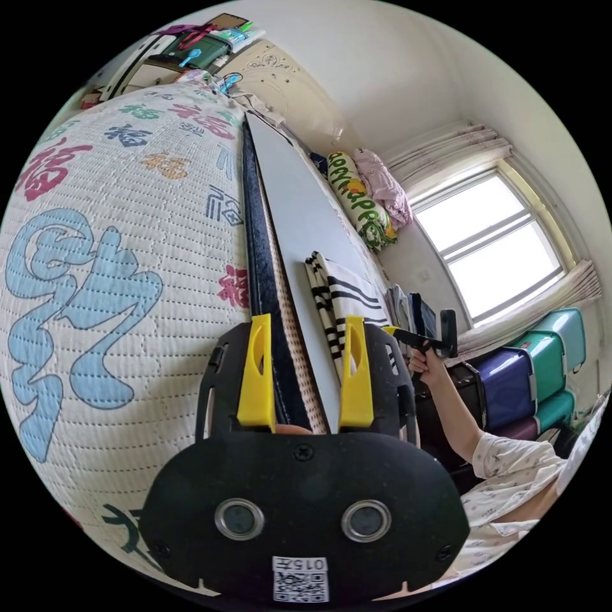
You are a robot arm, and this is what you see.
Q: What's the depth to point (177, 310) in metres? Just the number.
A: 0.12
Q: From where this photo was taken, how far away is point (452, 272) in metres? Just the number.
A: 1.48
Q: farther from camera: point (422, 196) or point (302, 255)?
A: point (422, 196)
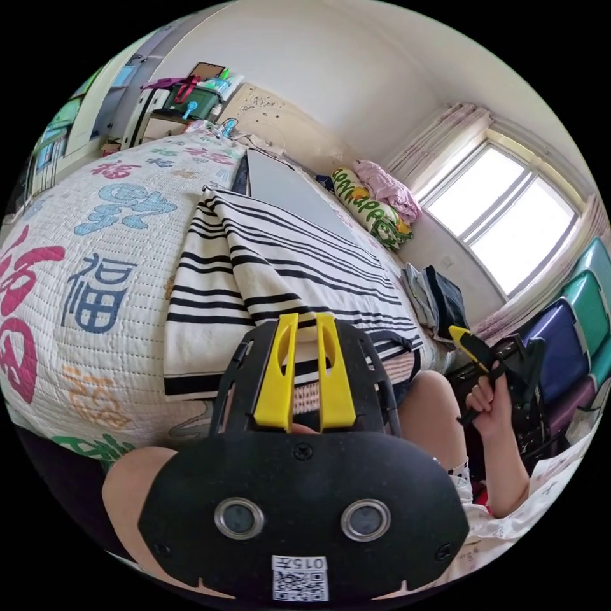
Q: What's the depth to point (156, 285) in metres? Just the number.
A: 0.14
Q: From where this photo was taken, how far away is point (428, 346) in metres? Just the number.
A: 0.58
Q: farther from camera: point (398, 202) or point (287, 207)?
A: point (398, 202)
